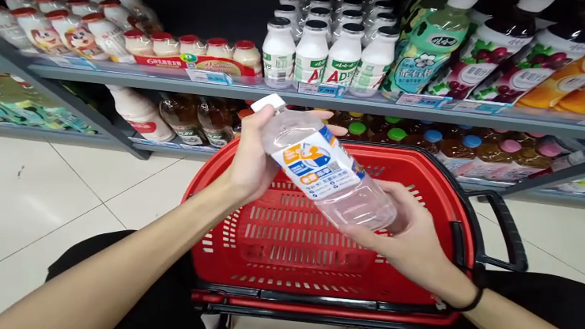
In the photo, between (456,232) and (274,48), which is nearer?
(274,48)

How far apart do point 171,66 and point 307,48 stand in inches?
9.23

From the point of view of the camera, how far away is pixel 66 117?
684mm

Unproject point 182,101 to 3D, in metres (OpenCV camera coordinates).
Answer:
(-0.263, -0.200, 0.584)

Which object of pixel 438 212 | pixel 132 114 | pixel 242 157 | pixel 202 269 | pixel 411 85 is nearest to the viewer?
pixel 242 157

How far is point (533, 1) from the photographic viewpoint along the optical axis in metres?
0.246

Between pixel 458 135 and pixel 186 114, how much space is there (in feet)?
2.290

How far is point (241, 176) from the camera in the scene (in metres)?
0.230

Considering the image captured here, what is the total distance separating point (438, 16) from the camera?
10.99 inches

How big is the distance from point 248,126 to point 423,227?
21.0 cm

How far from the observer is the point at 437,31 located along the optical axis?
28.8cm

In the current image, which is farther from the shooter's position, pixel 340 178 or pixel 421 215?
pixel 421 215

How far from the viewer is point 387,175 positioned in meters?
0.580

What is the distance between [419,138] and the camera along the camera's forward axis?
63.3 centimetres

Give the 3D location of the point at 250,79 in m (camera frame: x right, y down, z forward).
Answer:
(-0.074, -0.196, 0.418)

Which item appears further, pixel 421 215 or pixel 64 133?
pixel 64 133

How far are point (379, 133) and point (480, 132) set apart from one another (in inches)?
11.72

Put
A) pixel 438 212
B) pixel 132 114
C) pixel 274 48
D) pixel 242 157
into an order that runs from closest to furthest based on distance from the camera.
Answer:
pixel 242 157
pixel 274 48
pixel 438 212
pixel 132 114

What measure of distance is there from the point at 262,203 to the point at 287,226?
0.113 meters

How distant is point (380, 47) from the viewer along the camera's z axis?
32.7cm

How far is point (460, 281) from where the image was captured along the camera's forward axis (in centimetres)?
24.8

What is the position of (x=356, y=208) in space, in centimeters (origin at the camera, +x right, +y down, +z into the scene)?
(6.0, 5.4, 24.4)

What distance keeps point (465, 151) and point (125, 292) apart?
0.711m
